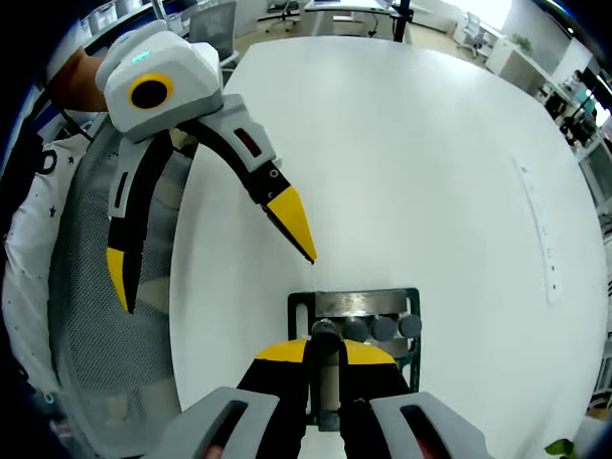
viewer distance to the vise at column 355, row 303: 16.5cm
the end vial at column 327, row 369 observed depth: 16.4cm
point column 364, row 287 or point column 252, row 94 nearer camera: point column 364, row 287
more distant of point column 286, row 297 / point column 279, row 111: point column 279, row 111
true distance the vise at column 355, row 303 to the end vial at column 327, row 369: 7.0cm
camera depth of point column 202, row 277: 22.9cm
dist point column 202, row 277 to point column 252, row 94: 32.6cm
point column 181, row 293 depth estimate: 22.4cm
